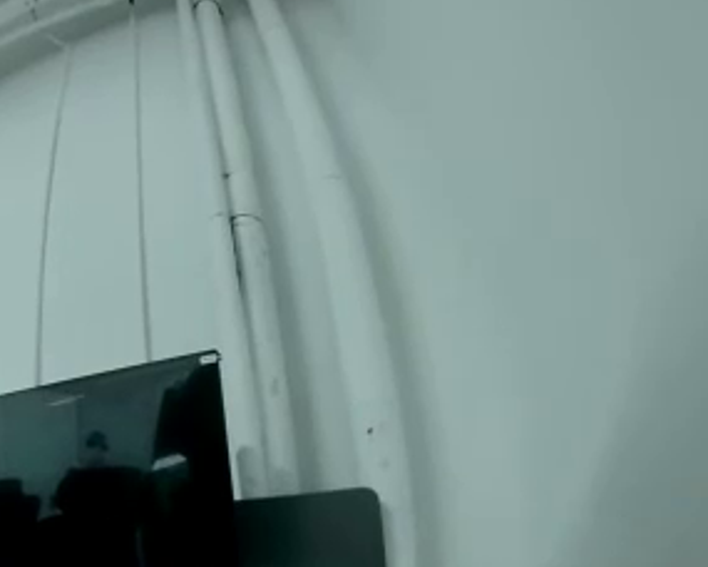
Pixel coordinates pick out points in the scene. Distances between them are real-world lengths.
Measure the straight-line distance from the point at (58,284) to the point at (217,394). Tell me briefly.

26.0 inches or so.

Which is closest to the camera between the point at (98,249) and the point at (162,493)? Tell me briefly.

The point at (162,493), it seems.

How much distance separates the camera from the point at (490,185)? Tell me briefly.

Looks like 36.9 inches.

